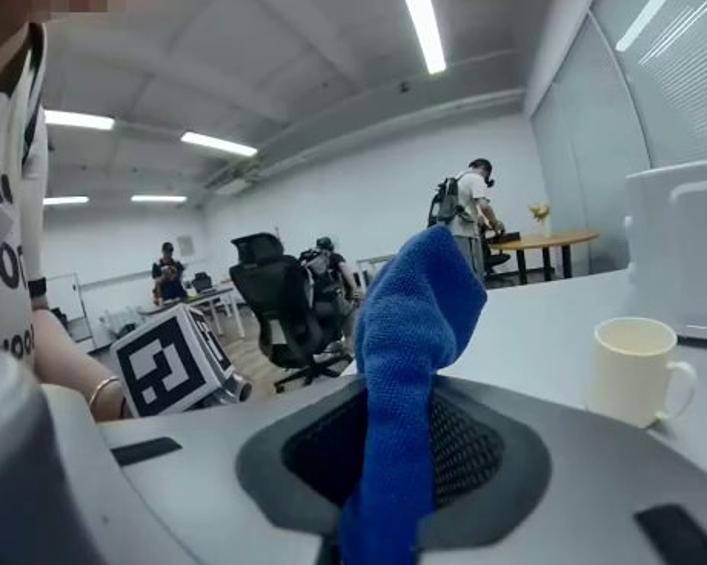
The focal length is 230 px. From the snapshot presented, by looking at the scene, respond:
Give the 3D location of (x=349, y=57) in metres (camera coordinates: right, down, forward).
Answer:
(-0.191, -3.015, 2.366)

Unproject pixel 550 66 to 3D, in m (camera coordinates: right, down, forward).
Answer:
(1.941, -2.230, 1.254)

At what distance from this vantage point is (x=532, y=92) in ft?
6.184

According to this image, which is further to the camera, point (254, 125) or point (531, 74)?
point (254, 125)

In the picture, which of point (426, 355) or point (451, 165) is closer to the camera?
point (426, 355)

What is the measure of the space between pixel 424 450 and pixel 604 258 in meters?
2.476

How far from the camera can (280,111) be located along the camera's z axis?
335.1 centimetres

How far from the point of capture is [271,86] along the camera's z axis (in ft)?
9.077

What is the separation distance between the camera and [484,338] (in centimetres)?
39.0

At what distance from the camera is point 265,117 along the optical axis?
3.431m

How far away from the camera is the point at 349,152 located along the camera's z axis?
12.460 ft

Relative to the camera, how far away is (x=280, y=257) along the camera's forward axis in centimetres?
134.4

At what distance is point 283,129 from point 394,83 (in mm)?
2302

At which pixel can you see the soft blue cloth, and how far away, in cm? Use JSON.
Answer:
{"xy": [400, 323], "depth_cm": 9.3}

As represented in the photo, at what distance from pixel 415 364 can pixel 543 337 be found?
38.6 cm

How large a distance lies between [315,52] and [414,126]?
1861 millimetres

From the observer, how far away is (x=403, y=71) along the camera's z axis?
263.3 centimetres

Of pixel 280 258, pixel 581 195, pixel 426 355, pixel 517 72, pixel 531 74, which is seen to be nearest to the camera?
pixel 426 355
